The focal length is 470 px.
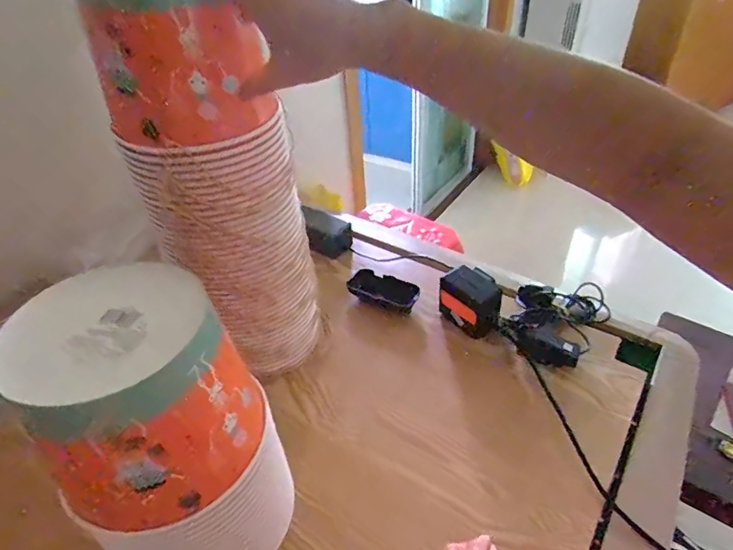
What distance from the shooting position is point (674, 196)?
0.29 m

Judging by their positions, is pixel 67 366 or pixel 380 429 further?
pixel 380 429

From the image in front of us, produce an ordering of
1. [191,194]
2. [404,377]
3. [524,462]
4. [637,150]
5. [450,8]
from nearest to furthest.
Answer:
[637,150]
[191,194]
[524,462]
[404,377]
[450,8]

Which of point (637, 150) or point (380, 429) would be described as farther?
point (380, 429)

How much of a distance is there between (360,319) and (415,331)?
8.2 cm

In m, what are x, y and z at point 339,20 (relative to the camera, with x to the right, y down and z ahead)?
(-0.020, -0.196, 0.372)

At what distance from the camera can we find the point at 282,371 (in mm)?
621

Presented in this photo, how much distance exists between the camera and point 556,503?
47.7 cm

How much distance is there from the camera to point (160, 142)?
16.67 inches

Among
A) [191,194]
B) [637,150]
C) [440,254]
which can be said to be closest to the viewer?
[637,150]

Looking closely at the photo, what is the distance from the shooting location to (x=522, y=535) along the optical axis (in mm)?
460

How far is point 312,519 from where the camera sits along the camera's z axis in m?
0.48

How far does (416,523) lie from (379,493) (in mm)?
48

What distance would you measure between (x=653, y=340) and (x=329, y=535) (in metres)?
0.50

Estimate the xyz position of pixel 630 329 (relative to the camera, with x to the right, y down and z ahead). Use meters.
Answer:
(0.386, 0.080, 0.670)

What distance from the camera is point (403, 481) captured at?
1.639 feet

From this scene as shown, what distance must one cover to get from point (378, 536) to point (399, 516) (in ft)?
0.10

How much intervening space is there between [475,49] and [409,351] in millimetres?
416

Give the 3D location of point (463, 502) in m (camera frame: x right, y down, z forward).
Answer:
(0.102, 0.239, 0.481)

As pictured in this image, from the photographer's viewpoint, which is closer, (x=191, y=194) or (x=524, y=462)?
(x=191, y=194)

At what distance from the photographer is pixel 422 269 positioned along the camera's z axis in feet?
2.53

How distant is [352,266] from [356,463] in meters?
0.36

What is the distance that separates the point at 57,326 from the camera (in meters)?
0.32
